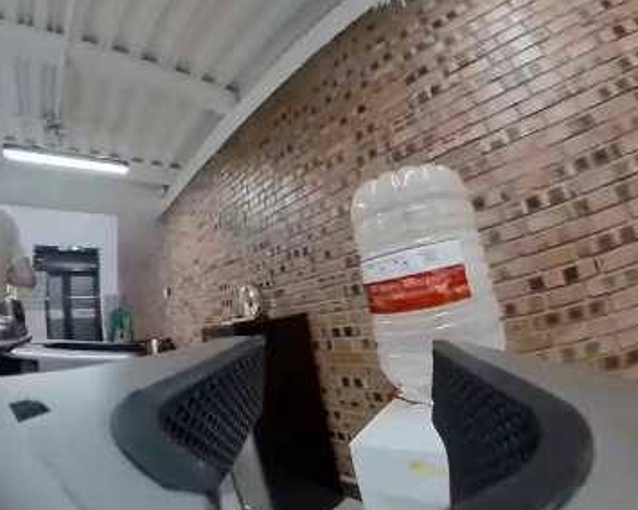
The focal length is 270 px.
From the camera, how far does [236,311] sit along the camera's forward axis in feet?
6.42

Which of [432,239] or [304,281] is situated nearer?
[432,239]

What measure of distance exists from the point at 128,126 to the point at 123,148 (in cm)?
43.2

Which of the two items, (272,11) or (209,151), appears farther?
(209,151)

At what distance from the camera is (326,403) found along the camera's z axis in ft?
4.46

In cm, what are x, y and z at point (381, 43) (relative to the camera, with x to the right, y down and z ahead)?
(28.3, -100.2, 102.6)

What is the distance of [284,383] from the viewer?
1218 millimetres

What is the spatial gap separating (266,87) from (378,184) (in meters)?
1.69

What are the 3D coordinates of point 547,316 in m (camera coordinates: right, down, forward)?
(0.694, 0.222, 0.679)

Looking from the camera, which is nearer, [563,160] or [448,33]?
[563,160]

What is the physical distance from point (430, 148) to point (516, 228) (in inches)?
17.12

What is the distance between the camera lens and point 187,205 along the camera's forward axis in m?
2.68

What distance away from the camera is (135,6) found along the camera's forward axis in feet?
3.68

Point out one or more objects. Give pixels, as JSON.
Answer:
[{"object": "dispenser", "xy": [407, 496]}]

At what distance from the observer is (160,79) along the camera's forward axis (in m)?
1.68

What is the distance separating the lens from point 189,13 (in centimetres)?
127.2

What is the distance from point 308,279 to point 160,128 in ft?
7.52

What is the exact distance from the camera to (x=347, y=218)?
121.8cm
